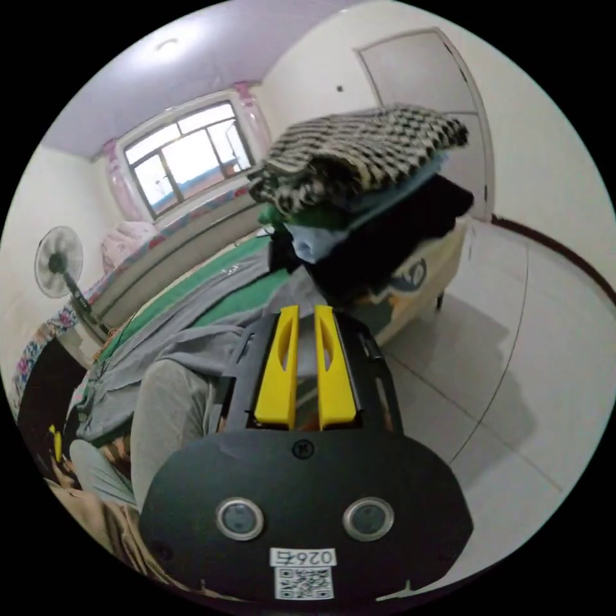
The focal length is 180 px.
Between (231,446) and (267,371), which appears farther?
(267,371)

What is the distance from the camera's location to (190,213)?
1181mm

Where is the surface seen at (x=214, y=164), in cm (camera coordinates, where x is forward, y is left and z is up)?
(245.6, 180.6, 280.9)

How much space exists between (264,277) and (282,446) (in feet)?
2.023

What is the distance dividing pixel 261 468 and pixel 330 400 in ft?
0.116

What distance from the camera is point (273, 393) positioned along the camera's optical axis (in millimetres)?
67

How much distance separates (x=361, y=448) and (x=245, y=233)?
1.736 m

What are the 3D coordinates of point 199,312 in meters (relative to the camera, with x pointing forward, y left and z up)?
(0.569, 0.387, -0.001)

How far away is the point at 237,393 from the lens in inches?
2.60

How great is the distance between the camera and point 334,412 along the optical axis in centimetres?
6.1

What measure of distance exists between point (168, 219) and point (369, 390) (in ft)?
12.863

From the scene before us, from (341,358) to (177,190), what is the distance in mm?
4105

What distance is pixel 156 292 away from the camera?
132.7cm

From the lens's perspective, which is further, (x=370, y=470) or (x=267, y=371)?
(x=267, y=371)

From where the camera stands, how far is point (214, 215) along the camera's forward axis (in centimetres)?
129.2

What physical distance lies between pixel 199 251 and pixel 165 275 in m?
0.400

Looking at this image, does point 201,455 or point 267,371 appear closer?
point 201,455

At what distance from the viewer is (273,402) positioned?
0.064 m

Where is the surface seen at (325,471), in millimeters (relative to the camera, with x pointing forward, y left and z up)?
(39, -4, -44)

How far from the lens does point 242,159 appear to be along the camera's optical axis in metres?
2.643

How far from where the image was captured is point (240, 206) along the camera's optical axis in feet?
4.483
